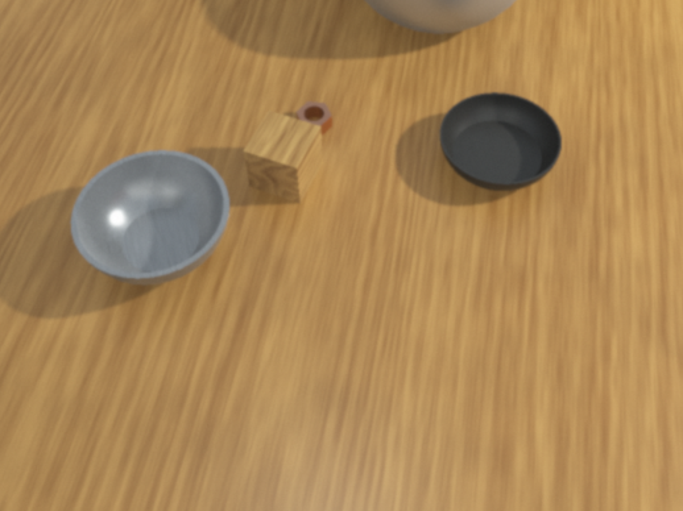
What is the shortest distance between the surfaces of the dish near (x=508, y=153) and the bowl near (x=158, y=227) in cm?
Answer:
Around 12.6cm.
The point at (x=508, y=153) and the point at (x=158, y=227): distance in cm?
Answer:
Around 20.8cm.
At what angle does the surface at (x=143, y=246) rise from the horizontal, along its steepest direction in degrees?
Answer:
Around 0°.
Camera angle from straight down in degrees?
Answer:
Around 32°.
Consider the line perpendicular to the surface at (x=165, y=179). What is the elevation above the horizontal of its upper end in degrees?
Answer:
Around 32°.
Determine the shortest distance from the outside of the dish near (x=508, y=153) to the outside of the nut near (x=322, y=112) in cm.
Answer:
Around 6.7cm.
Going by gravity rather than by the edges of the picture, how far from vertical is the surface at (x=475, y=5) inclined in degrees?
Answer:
Around 7°.
